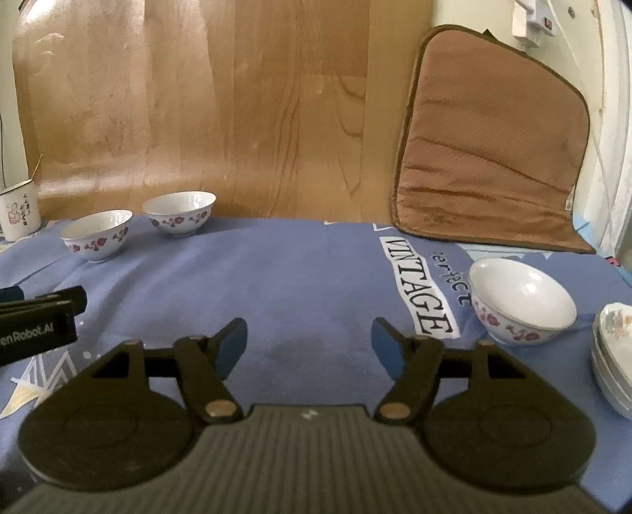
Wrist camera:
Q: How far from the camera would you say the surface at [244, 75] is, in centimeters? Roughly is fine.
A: Close to 34 centimeters.
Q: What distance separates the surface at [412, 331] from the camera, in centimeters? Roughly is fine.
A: About 19 centimeters.
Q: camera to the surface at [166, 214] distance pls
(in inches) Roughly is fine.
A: It's roughly 11 inches from the lens.
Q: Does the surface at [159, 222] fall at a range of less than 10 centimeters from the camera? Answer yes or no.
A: No.
